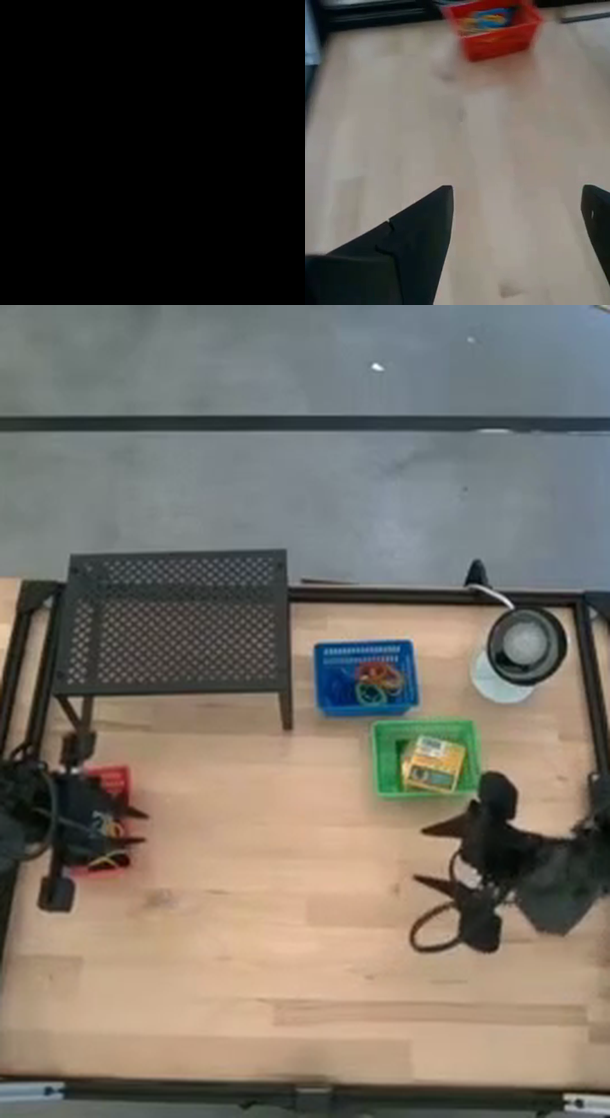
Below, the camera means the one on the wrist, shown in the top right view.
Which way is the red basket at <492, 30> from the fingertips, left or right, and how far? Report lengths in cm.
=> left by 1.6
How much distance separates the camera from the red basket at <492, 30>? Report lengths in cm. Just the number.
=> 44.9
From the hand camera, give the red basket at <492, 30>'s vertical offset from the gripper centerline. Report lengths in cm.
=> up by 8.3
